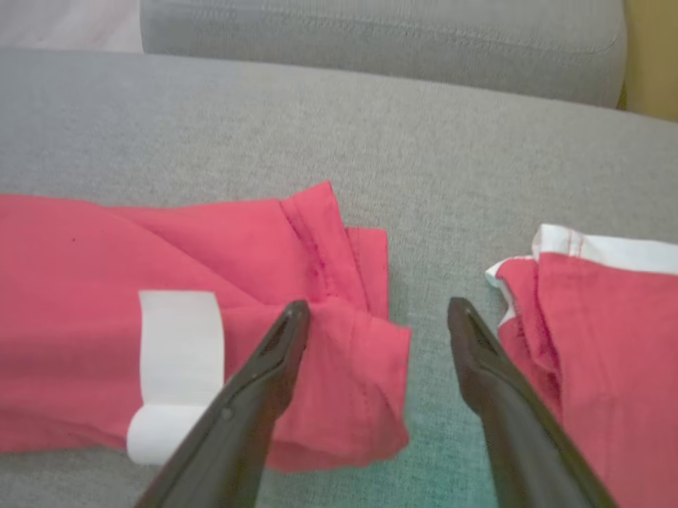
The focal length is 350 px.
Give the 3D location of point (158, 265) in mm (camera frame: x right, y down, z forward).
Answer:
(-65, 5, 133)

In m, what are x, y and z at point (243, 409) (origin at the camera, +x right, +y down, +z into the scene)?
(-0.019, 0.032, 0.070)

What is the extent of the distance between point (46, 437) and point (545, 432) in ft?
0.543

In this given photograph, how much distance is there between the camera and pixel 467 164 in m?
0.199

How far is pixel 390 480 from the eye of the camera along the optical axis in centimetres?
12.1

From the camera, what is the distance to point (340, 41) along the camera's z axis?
360mm

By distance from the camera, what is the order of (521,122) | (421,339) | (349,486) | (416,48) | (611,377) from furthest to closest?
(416,48) > (521,122) > (421,339) > (349,486) > (611,377)

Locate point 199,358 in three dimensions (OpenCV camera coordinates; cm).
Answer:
(-4.0, 3.0, 10.1)

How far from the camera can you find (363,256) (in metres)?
0.145

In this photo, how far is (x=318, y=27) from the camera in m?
0.361

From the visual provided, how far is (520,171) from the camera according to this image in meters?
0.196

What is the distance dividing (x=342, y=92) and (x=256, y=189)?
106 mm

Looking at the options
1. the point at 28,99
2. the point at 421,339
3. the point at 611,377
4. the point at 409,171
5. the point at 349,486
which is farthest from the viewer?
the point at 28,99

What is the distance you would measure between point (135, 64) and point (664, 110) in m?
0.492

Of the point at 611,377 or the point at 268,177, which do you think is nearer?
the point at 611,377

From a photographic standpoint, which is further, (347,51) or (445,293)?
(347,51)

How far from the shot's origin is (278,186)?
0.192 meters

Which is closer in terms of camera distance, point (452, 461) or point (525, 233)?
point (452, 461)

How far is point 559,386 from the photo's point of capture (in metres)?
0.105

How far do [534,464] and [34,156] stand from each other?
0.934 feet

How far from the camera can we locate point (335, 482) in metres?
0.121

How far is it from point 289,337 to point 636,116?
12.19 inches

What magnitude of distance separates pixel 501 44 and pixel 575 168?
19.5cm
